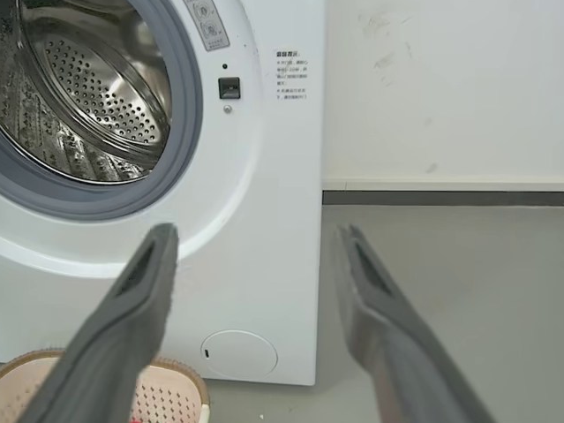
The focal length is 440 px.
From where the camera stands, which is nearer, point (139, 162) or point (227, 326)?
point (227, 326)

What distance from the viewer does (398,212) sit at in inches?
45.16

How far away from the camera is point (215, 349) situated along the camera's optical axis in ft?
2.10

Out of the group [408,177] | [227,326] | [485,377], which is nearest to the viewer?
[227,326]

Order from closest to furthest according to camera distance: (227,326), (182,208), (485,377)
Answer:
(182,208) < (227,326) < (485,377)

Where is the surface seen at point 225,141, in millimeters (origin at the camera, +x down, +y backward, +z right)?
(-78, -484, -65)

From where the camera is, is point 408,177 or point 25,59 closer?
point 25,59

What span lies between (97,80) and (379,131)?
64.7 centimetres

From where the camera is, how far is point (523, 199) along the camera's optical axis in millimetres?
1148

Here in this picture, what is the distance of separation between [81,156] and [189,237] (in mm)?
366

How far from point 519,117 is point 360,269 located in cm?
111.1

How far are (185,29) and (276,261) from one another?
11.23 inches

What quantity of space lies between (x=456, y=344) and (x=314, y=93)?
1.856 ft

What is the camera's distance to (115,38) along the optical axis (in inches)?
30.72

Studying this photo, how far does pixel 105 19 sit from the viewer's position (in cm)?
75.8

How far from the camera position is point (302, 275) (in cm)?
55.6

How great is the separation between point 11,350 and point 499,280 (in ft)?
3.03

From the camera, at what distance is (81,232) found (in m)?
0.56

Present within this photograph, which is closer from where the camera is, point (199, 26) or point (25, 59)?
point (199, 26)

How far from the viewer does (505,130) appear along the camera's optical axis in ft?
3.50

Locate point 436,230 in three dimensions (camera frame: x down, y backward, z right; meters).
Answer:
(0.045, -1.082, 0.367)

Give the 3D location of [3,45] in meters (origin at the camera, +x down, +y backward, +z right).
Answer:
(-0.290, -0.713, -0.485)

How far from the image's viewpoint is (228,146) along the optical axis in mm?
486
